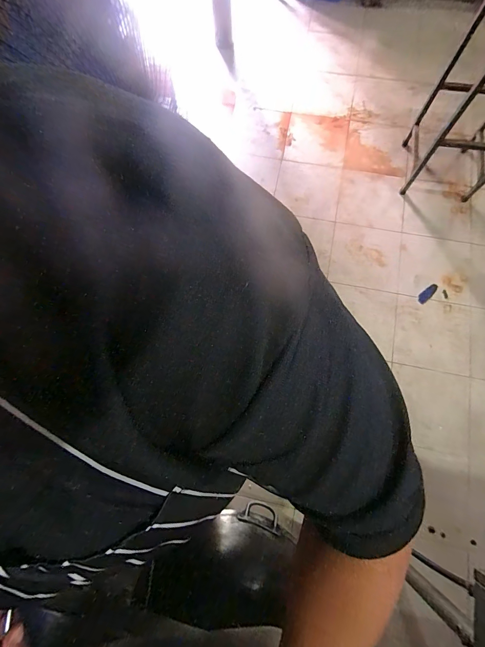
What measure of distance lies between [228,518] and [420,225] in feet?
4.645

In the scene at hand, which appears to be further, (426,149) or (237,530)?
(426,149)

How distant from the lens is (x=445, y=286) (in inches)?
52.10

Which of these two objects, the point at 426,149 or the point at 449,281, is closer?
the point at 449,281

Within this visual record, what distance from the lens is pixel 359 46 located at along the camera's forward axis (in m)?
1.806

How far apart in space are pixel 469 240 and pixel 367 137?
736 mm

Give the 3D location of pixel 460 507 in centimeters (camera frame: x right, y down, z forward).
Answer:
(75.5, 63.9, 107.9)

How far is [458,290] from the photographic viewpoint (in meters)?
1.320

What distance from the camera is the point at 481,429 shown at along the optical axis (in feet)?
3.874

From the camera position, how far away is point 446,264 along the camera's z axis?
135.5 centimetres

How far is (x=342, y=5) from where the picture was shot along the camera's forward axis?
185.5 centimetres

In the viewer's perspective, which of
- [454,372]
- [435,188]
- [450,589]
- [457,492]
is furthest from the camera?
[435,188]

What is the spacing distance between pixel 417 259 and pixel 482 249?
11.18 inches

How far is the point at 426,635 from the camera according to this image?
0.997 metres

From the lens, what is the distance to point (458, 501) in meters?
1.085

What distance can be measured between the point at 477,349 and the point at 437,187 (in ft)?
2.558

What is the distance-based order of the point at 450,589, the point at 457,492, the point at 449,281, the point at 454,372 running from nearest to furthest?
the point at 450,589, the point at 457,492, the point at 454,372, the point at 449,281

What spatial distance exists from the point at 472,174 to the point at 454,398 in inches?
42.64

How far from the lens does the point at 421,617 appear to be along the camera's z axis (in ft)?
3.436

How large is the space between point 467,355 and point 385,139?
1.124 m

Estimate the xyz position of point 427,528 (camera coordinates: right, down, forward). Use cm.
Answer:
(64.0, 70.9, 107.7)

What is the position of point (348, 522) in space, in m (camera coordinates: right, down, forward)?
(0.065, 0.121, 0.189)

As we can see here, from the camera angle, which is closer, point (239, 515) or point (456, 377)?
point (239, 515)
